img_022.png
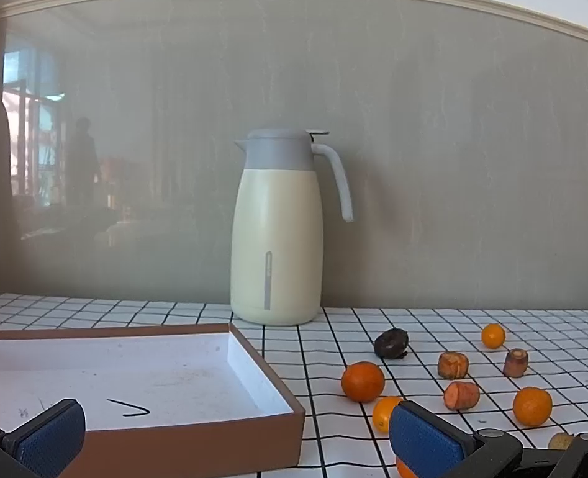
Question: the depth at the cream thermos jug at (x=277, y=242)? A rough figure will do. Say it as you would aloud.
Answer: six hundred twenty-two millimetres

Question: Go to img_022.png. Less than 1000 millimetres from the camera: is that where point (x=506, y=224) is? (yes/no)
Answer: yes

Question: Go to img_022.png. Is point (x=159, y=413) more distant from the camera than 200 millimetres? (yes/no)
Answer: yes

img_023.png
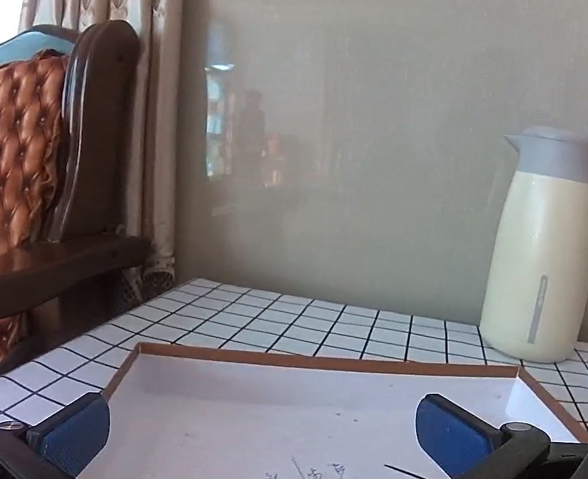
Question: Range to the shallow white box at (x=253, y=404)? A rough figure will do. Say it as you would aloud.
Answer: three hundred fifty-nine millimetres

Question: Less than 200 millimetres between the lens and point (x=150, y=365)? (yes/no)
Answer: no

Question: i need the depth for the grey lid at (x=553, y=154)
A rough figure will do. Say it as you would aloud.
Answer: four hundred sixty-six millimetres

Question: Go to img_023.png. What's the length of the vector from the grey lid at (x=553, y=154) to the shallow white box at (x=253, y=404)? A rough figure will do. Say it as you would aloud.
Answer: four hundred thirteen millimetres

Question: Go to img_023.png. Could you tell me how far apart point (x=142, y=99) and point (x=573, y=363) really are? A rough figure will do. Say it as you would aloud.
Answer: seven hundred thirteen millimetres

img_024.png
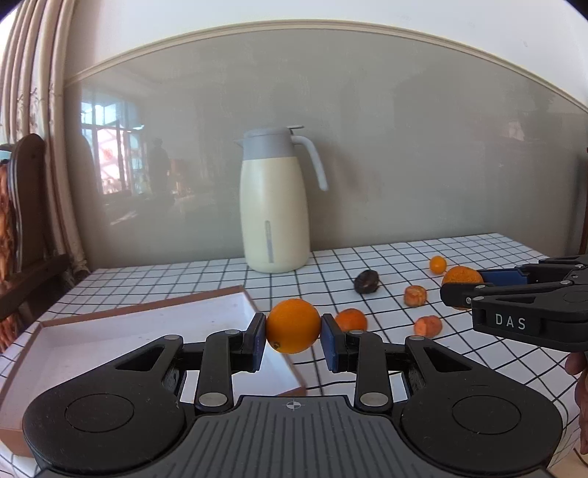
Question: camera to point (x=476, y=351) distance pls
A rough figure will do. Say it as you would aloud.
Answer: two hundred fifty-eight millimetres

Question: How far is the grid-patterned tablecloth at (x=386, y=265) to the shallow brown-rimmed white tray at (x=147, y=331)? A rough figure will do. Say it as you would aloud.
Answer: four hundred thirty-nine millimetres

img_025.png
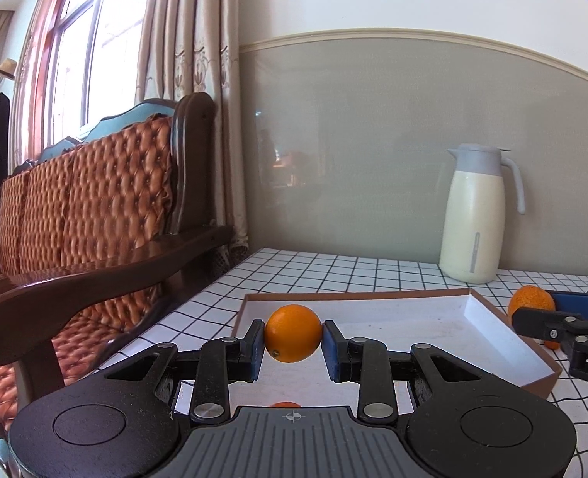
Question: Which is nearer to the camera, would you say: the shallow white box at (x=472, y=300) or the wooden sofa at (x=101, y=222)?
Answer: the shallow white box

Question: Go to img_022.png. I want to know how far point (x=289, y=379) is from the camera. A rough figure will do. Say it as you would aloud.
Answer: four hundred sixty-five millimetres

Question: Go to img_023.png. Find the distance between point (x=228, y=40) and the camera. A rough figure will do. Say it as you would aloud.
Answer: six hundred ninety-five millimetres

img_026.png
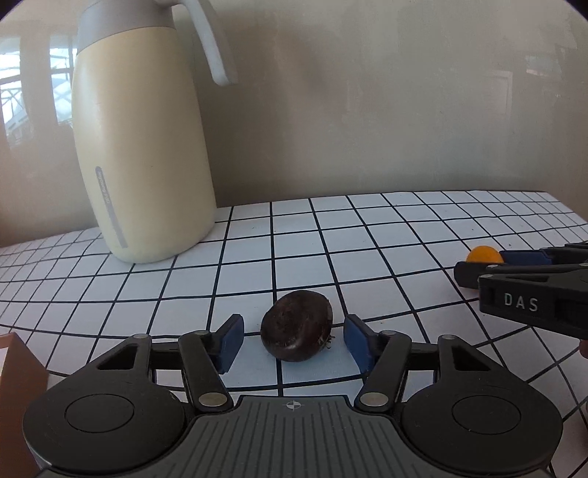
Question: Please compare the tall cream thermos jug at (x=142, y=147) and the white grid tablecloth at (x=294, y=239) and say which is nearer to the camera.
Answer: the tall cream thermos jug

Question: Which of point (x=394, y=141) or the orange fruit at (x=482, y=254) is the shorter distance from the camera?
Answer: the orange fruit at (x=482, y=254)

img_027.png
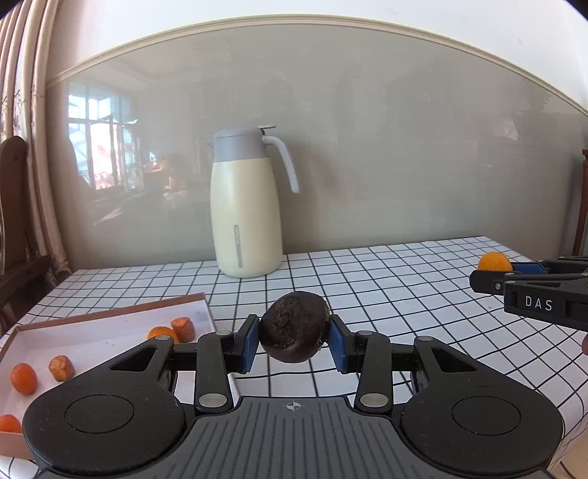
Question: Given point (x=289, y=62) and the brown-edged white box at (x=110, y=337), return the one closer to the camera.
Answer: the brown-edged white box at (x=110, y=337)

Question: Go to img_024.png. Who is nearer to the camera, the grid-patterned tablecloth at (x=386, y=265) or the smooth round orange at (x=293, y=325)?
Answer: the smooth round orange

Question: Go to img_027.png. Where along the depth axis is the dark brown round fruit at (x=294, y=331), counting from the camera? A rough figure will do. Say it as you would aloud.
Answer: one hundred twenty-nine millimetres

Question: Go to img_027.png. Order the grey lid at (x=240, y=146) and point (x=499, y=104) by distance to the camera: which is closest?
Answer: the grey lid at (x=240, y=146)

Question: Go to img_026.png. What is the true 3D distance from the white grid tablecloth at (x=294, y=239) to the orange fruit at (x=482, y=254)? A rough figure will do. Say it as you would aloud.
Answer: one hundred sixty-eight millimetres

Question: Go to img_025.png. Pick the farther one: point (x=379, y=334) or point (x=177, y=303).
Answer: point (x=177, y=303)

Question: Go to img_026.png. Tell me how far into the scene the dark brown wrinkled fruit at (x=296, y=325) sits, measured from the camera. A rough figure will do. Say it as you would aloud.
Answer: one hundred forty-one millimetres

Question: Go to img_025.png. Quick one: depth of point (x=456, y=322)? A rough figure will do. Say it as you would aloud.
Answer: three hundred fifty-five millimetres

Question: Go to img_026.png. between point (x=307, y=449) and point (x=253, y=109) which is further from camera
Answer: point (x=253, y=109)

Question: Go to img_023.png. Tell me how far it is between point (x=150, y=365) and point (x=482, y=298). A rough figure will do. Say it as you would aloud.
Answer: four hundred seventy-nine millimetres

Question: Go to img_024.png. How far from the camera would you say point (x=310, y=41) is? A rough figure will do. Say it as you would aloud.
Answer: five hundred three millimetres

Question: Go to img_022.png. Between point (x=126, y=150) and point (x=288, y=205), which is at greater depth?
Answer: point (x=126, y=150)

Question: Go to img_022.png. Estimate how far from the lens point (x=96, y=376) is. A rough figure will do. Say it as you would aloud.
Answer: four hundred twenty-two millimetres

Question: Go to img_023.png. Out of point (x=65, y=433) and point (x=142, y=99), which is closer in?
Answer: point (x=65, y=433)

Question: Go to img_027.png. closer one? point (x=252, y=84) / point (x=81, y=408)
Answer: point (x=81, y=408)

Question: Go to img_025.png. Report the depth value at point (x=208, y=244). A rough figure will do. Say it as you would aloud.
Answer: five hundred ninety-nine millimetres

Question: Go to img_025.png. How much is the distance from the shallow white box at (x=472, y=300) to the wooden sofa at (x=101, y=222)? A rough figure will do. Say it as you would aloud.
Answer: eight hundred twenty-three millimetres

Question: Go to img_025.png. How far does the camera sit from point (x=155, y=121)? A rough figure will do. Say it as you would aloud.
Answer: six hundred six millimetres

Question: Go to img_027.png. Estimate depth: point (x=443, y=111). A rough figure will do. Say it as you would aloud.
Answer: five hundred sixty-two millimetres

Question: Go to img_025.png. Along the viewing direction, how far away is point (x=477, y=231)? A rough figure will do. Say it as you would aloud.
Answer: four hundred sixty-one millimetres

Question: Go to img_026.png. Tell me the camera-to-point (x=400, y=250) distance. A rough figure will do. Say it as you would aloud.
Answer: two hundred thirty-four millimetres

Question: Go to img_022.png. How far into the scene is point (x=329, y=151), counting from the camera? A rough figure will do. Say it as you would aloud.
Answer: six hundred thirty-eight millimetres

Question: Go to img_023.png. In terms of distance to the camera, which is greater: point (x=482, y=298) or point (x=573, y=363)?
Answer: point (x=482, y=298)

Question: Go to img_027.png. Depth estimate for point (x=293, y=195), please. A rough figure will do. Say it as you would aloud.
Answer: six hundred three millimetres

